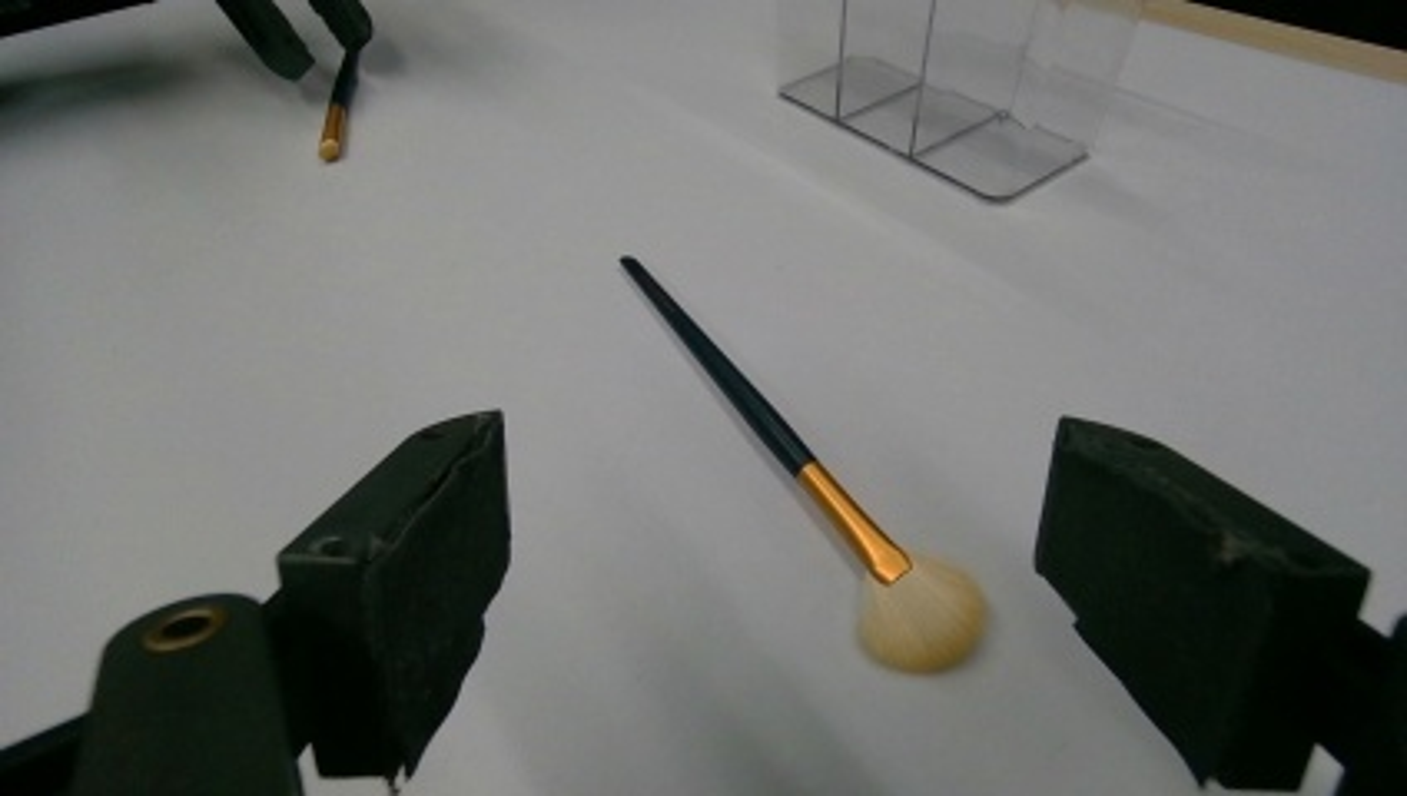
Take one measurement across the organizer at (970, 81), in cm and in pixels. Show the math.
True size ≈ 12.5 cm
Edge pixels: (791, 101), (1110, 101)
Apparent size = 1110 - 791 = 319 px
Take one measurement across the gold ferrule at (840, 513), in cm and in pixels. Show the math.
True size ≈ 3.4 cm
Edge pixels: (801, 472), (900, 575)
Apparent size = √((900 - 801)² + (575 - 472)²) = 143 px
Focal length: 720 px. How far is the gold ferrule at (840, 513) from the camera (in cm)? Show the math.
Distance = focal length × true size / apparent size = 720 × 3.4 / 143 = 17.1 cm
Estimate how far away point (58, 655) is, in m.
0.171
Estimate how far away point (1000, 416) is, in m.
0.194
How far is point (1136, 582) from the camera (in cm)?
8.0
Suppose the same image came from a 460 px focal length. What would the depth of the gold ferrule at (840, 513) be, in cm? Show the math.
Distance = focal length × true size / apparent size = 460 × 3.4 / 143 = 10.9 cm
